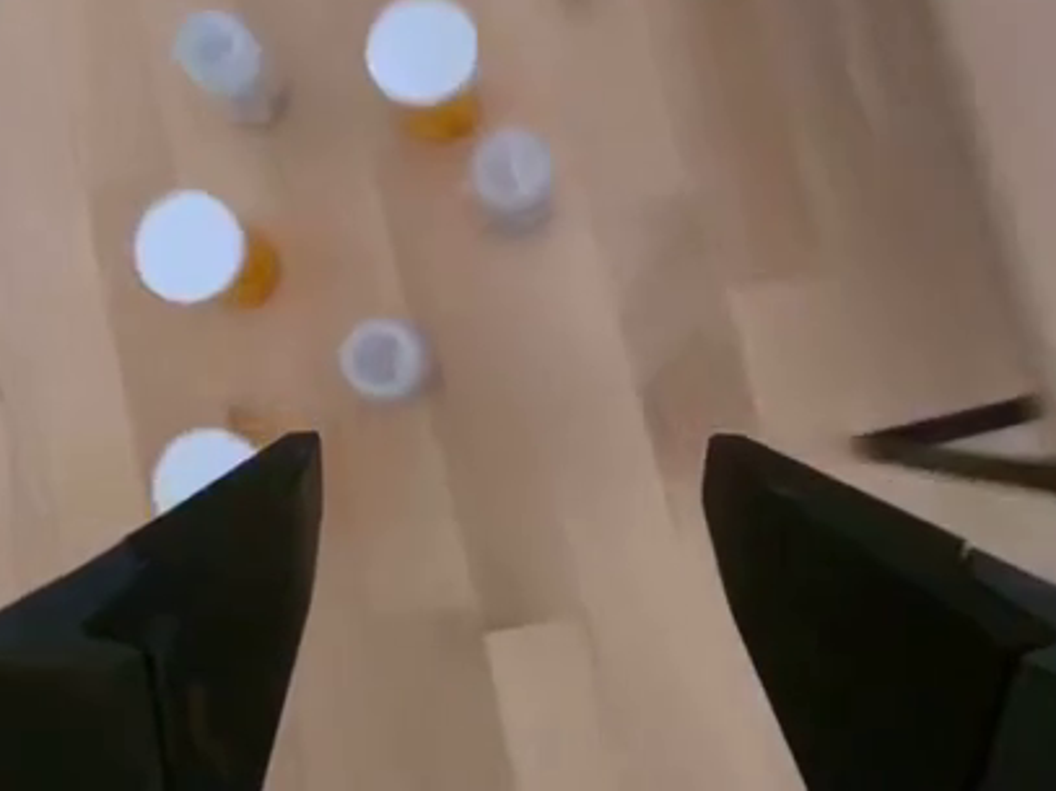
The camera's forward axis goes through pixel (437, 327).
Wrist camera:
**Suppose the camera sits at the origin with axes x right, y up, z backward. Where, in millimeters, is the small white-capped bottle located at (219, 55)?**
(-87, 110, -343)

